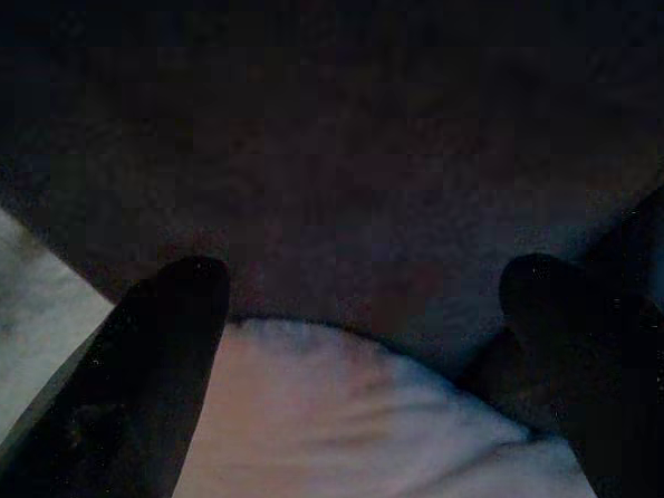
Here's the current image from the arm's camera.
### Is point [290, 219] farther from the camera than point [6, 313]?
No.

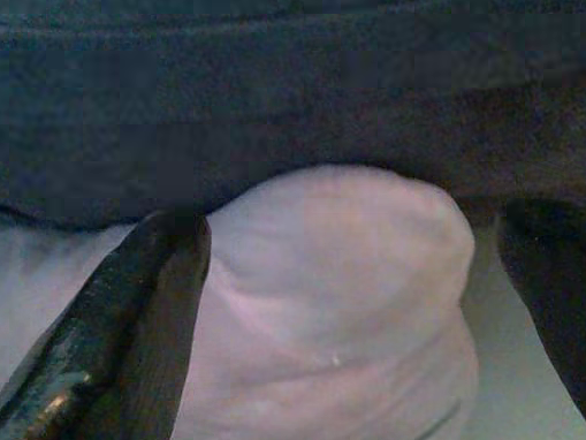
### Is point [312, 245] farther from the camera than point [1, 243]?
No.

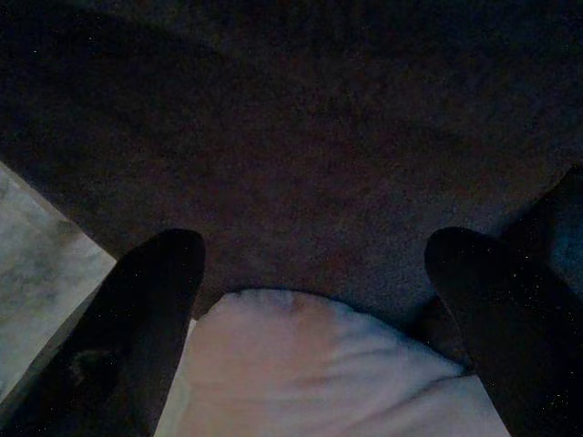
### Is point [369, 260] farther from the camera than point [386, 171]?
Yes.

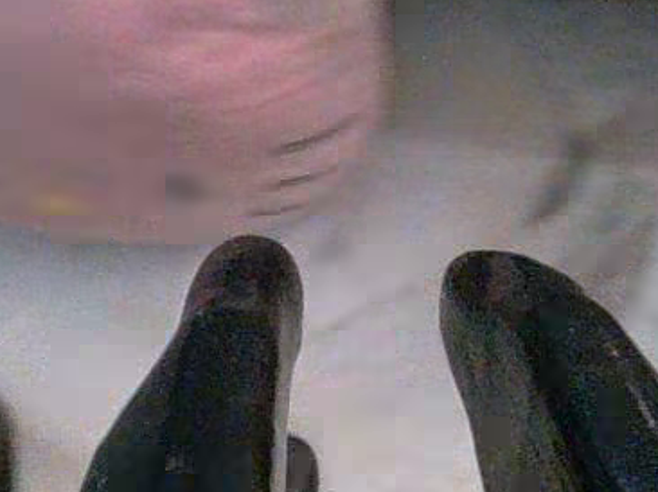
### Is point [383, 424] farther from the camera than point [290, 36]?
Yes.

